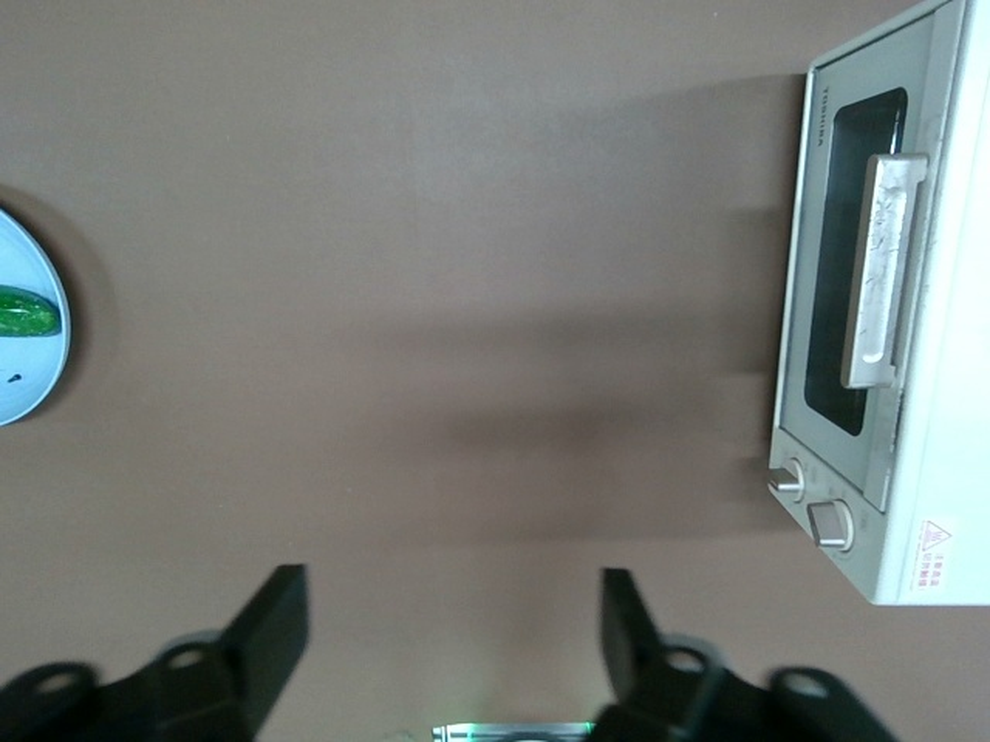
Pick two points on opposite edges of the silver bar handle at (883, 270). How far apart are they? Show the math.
Real size ≈ 13.4 cm
Edge pixels: (868, 386), (898, 155)
Size in the image = sqrt((898 - 868)^2 + (386 - 155)^2) = 233 px
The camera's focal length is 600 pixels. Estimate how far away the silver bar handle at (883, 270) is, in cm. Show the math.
Depth = focal length * real size / size in the image = 600 * 13.4 / 233 = 34.5 cm
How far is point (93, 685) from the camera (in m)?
0.101
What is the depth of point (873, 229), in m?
0.339
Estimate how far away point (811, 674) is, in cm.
9.3
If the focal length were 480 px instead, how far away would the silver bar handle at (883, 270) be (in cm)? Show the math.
Depth = focal length * real size / size in the image = 480 * 13.4 / 233 = 27.6 cm
